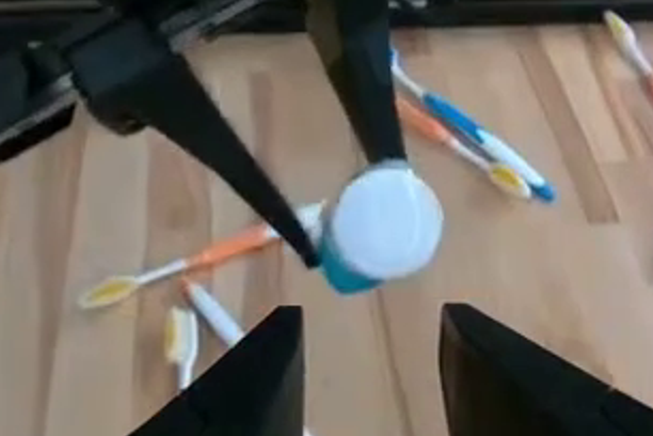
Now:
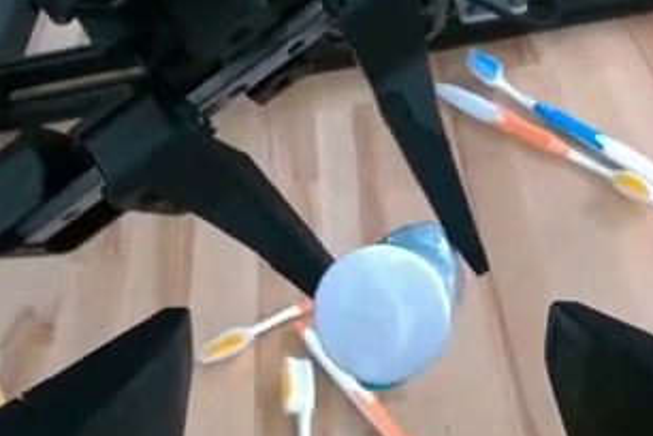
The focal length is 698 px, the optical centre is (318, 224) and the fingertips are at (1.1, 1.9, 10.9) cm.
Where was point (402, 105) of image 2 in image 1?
[364, 62]
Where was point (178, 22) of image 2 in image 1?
out of view
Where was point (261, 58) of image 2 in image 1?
[233, 1]
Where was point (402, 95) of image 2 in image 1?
[366, 52]
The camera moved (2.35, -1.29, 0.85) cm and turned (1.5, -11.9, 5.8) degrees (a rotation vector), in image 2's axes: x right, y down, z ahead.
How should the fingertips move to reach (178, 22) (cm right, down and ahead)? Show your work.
Same point in image 1: out of view, so can't triangulate
Depth by eye ≈ 16.8 cm
Right of the camera = (x - centre x) · depth / focal length = (178 - 318) · 16.8 / 698 = -3.4 cm
Down from the camera = (y - centre y) · depth / focal length = (22 - 224) · 16.8 / 698 = -4.9 cm
From the fingertips = (right, down, depth) - fingertips = (-3.4, -4.9, 16.8) - (1.1, 1.9, 10.9) = (-4.5, -6.8, 5.9) cm
Between the fingers? no
